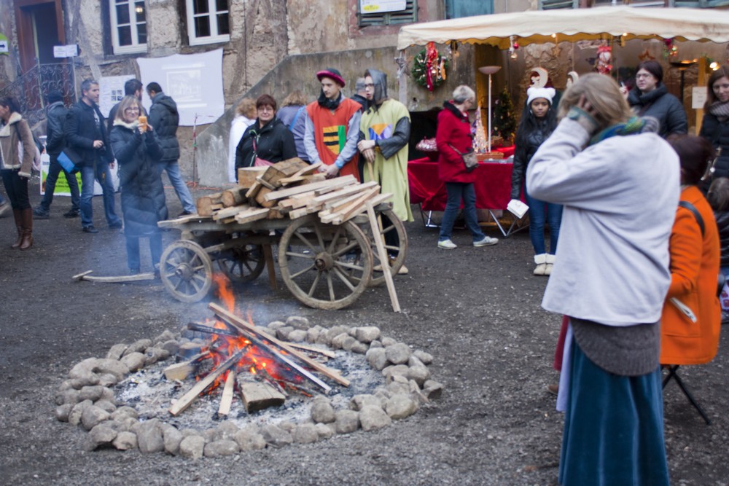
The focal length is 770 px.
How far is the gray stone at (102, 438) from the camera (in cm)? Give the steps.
Endpoints: (88, 435), (117, 435)
Real size ≈ 15.0 cm
Size in the image = 117 − 88 = 29 px
Depth = focal length × real size ÷ size in the image = 770 × 15.0 ÷ 29 = 398.3 cm
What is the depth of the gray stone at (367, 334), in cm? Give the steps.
Endpoints: (355, 334), (380, 334)
Real size ≈ 17.5 cm
Size in the image = 380 − 355 = 25 px
Depth = focal length × real size ÷ size in the image = 770 × 17.5 ÷ 25 = 539.0 cm
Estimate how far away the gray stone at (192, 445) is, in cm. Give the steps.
Endpoints: (179, 445), (204, 445)
Real size ≈ 12.9 cm
Size in the image = 204 − 179 = 25 px
Depth = focal length × real size ÷ size in the image = 770 × 12.9 ÷ 25 = 397.3 cm
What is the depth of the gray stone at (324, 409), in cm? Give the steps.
Endpoints: (322, 398), (322, 423)
Real size ≈ 13.7 cm
Size in the image = 423 − 398 = 25 px
Depth = focal length × real size ÷ size in the image = 770 × 13.7 ÷ 25 = 422.0 cm
